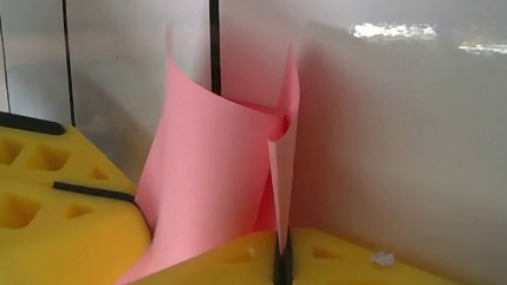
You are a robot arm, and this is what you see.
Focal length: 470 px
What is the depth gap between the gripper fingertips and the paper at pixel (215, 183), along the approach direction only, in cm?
1.0 cm.
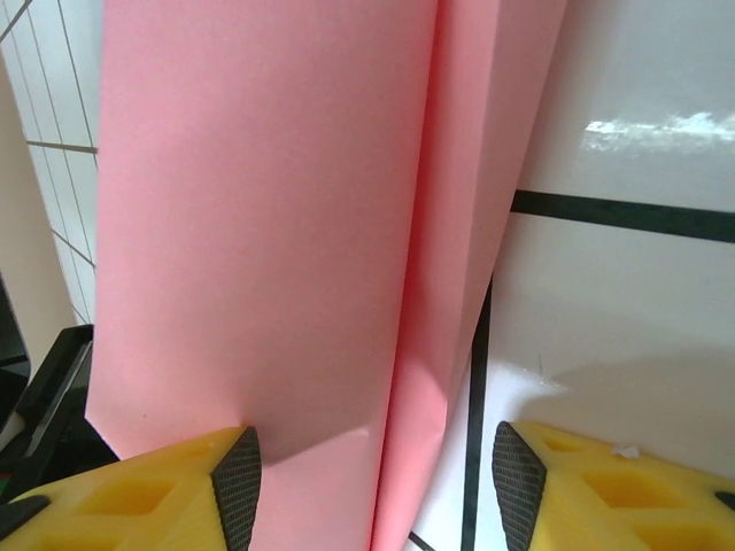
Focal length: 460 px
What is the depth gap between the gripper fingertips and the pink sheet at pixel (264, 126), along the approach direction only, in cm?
0.8 cm.
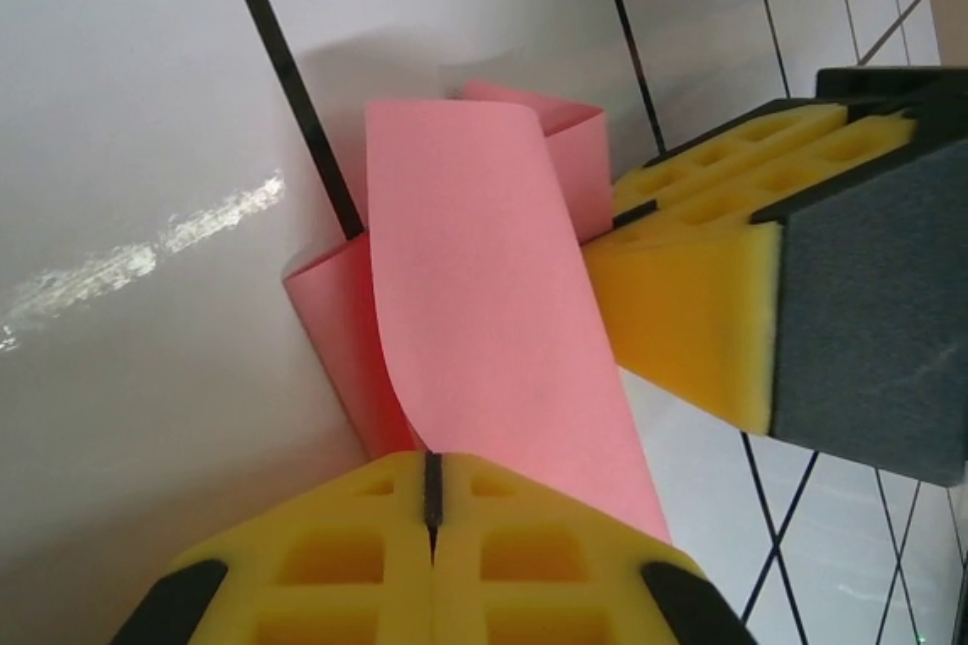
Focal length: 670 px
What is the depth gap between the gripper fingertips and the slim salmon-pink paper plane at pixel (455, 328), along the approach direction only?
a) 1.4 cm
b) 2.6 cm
a
